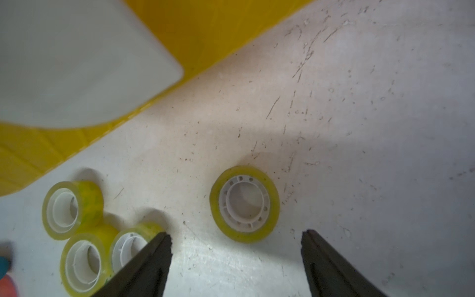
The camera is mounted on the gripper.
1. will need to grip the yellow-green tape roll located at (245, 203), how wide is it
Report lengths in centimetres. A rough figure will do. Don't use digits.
Five centimetres.
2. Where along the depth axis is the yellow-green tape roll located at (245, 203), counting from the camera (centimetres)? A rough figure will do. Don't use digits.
Thirteen centimetres.
